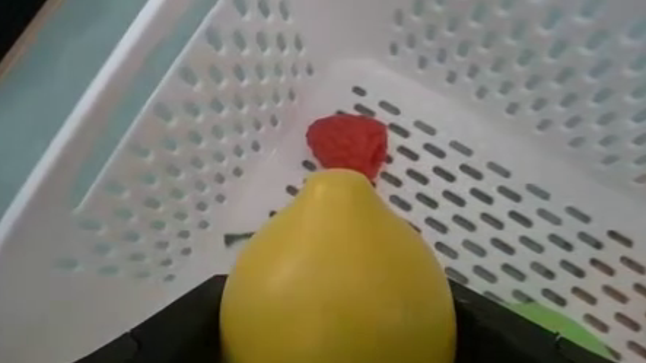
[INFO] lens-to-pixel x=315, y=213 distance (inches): 3
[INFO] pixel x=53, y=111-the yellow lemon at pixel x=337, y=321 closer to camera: yellow lemon at pixel x=337, y=321
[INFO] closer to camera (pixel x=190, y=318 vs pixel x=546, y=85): pixel x=190, y=318
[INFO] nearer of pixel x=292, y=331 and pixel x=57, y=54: pixel x=292, y=331
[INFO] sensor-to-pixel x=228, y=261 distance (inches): 7
